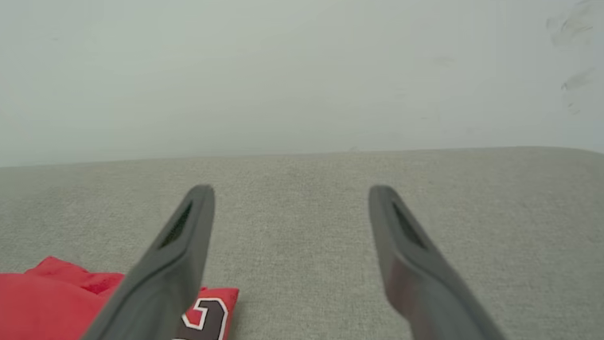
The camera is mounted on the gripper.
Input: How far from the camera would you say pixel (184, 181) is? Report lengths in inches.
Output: ~19.0 inches
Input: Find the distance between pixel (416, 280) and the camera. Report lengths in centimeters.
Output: ~7.8 centimeters
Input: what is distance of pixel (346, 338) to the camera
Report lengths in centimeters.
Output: ~27.2 centimeters
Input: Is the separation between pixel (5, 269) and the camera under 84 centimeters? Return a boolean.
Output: true
